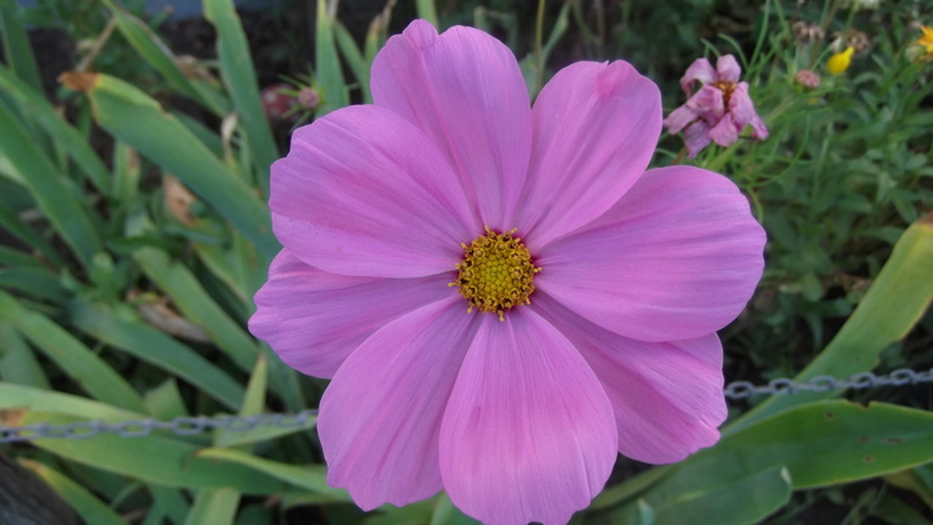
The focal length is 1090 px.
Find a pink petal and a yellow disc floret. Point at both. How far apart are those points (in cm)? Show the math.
Pink petal: at (660, 257), depth ~ 18.0 cm
Yellow disc floret: at (496, 273), depth ~ 19.8 cm
Offset across the image ~ 2.7 cm
Depth offset = 19.8 - 18.0 = 1.8 cm
Total distance = sqrt(offset across the image**2 + depth offset**2) = sqrt(2.7**2 + 1.8**2) = 3.2 cm
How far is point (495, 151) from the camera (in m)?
0.188
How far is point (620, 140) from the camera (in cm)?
18.0
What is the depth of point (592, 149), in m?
0.184
